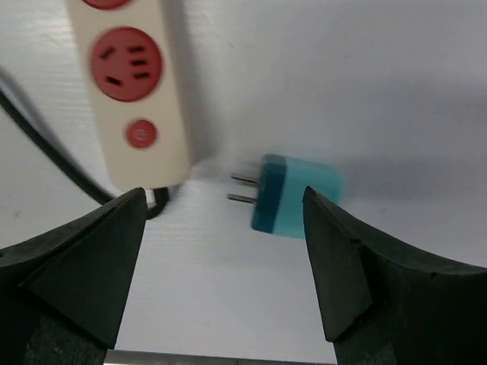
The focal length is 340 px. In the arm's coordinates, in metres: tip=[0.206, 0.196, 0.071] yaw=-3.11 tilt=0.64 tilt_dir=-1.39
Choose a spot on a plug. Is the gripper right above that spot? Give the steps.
Plug: at (296, 197)
Going straight down, the gripper lands at: (239, 161)
Error right in the picture ≈ 0.035 m
Error up in the picture ≈ -0.012 m
Picture right, in the arm's axes = (cos(yaw), sin(yaw)) = (cos(-3.11), sin(-3.11)) = (-1.000, -0.032)
Picture up, in the arm's axes = (-sin(yaw), cos(yaw)) = (0.032, -1.000)
Move = error right · picture right + error up · picture up = 0.035 · (-1.000, -0.032) + (-0.012) · (0.032, -1.000) = (-0.035, 0.011) m
Goal = tip + move = (0.206, 0.196) + (-0.035, 0.011) = (0.171, 0.207) m
Length of the move = √((-0.035)² + 0.011²) = 0.037 m
Lined up (within 0.02 m)? 0.037 ≥ 0.02, so no
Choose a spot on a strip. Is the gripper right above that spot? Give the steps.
Strip: at (129, 64)
Going straight down, the gripper lands at: (239, 161)
Error right in the picture ≈ -0.051 m
Error up in the picture ≈ 0.058 m
Picture right, in the arm's axes = (cos(yaw), sin(yaw)) = (cos(-3.11), sin(-3.11)) = (-1.000, -0.032)
Picture up, in the arm's axes = (-sin(yaw), cos(yaw)) = (0.032, -1.000)
Move = error right · picture right + error up · picture up = -0.051 · (-1.000, -0.032) + 0.058 · (0.032, -1.000) = (0.053, -0.056) m
Goal = tip + move = (0.206, 0.196) + (0.053, -0.056) = (0.259, 0.140) m
Length of the move = √(0.053² + (-0.056)²) = 0.077 m
Lined up (within 0.02 m)? 0.077 ≥ 0.02, so no
